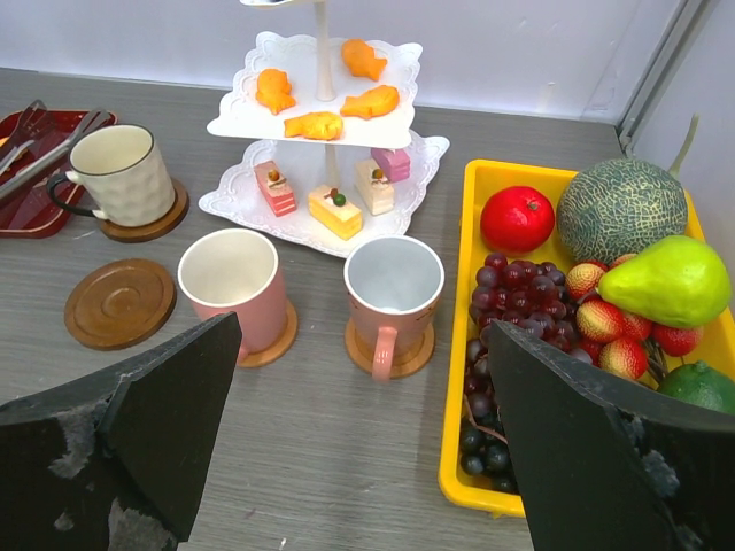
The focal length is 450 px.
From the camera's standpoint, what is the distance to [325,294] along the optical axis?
484mm

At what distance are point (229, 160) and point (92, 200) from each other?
178mm

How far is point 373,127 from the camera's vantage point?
1.426 feet

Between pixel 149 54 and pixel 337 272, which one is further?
pixel 149 54

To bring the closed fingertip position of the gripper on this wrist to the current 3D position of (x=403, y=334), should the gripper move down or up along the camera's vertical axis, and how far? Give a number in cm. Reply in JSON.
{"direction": "down", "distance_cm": 3.1}

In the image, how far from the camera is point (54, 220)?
0.519m

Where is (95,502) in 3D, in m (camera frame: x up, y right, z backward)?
(-0.038, -0.046, -0.074)

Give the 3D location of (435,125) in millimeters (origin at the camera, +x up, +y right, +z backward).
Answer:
(222, 99, -667)

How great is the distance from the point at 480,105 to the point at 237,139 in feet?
1.257

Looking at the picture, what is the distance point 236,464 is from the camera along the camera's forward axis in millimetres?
379

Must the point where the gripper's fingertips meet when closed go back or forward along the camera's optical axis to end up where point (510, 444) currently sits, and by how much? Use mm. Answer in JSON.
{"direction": "back", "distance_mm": 23}

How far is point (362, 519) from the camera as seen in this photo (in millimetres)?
355

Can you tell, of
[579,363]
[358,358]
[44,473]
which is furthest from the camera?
[358,358]

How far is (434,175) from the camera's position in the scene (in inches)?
23.67

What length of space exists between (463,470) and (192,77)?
0.726 metres

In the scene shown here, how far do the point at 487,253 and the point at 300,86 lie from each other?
0.276m

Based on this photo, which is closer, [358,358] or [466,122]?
[358,358]

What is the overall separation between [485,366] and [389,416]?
0.097 m

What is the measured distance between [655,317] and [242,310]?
1.098 feet

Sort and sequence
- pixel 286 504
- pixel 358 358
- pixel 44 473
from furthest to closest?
1. pixel 358 358
2. pixel 286 504
3. pixel 44 473

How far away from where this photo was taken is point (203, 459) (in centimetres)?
12.1

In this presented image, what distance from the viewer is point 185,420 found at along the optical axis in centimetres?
10.9

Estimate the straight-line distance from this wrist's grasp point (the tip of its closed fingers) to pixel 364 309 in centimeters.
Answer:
20.3

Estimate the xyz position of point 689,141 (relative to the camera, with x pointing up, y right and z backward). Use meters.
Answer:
(0.142, 0.341, -0.473)

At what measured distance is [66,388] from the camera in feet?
0.280

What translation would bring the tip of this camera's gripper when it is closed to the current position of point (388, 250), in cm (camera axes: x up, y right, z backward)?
(3.9, 2.0, -24.9)

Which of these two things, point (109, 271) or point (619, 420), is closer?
point (619, 420)
